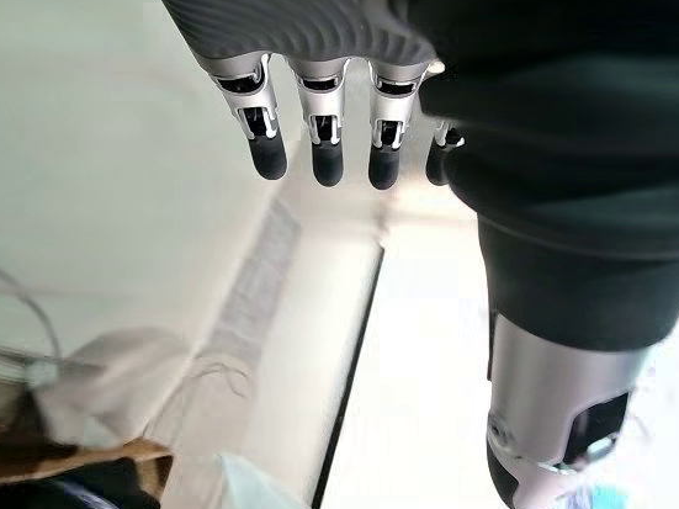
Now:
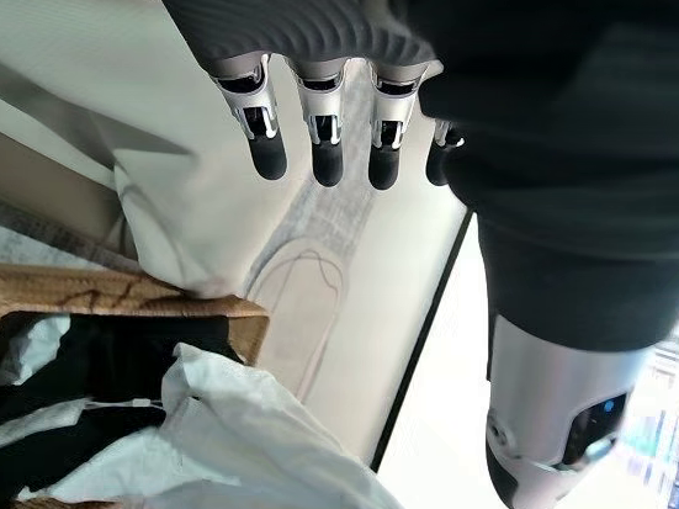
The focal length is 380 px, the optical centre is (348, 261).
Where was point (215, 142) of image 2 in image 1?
[123, 355]
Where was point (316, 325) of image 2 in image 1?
[225, 435]
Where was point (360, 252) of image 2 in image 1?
[267, 352]
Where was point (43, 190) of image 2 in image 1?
out of view
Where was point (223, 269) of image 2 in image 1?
[127, 426]
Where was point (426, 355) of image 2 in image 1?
[342, 438]
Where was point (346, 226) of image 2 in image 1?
[251, 332]
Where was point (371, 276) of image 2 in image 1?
[280, 373]
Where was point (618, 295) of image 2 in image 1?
on the gripper
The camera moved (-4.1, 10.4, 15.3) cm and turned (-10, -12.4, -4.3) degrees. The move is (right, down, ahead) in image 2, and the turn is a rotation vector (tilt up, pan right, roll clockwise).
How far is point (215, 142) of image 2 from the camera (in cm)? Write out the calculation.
Match in image 1: (123, 355)
Lens distortion: small
Without the rotation = (123, 355) rotated by (10, 12.4, 4.3) degrees = (223, 269)
Disparity in y = 269 - 142 = 127 px
Pixels from centre = 269 - 261 = 8 px
Depth = (focal length * move down - pixels from centre * move ahead) / disparity = (380 * 10.4 - 8 * 15.3) / 127 = (3952 - 122.4) / 127 = 3829.6 / 127 = 30.2 cm
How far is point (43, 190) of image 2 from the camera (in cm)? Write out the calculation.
Match in image 1: out of view, so can't triangulate
Depth: about 34.0 cm
